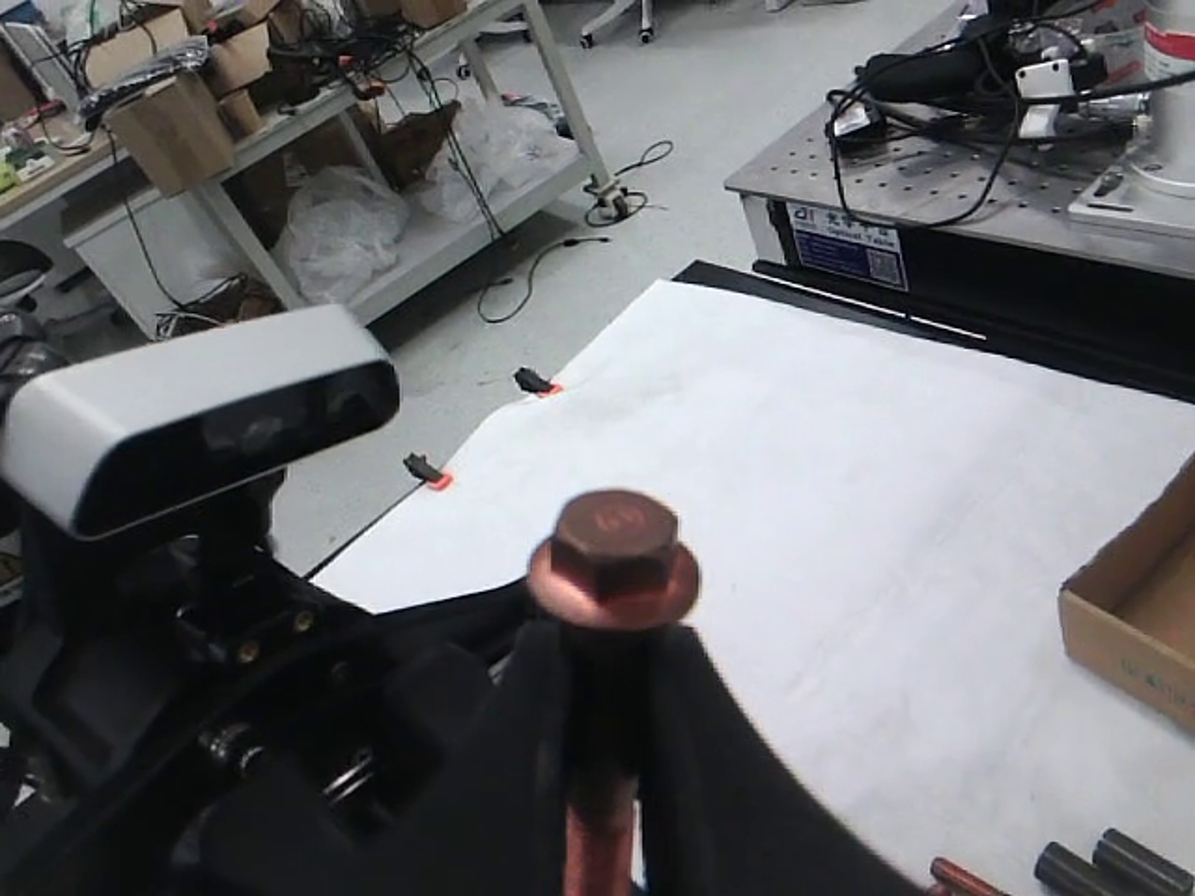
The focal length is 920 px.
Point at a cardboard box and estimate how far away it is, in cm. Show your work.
Pixel: (172, 129)
Endpoints: (136, 159), (218, 111)
Size in pixels = √((218 − 136)² + (159 − 111)²) = 95 px
Physical size ≈ 18.7 cm
Distance = focal length × physical size / size in pixels = 920 × 18.7 / 95 = 181.1 cm
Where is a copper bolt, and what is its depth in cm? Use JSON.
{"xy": [611, 574], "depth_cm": 9.7}
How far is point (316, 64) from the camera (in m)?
2.038
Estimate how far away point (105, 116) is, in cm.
175.4
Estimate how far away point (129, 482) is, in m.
0.143
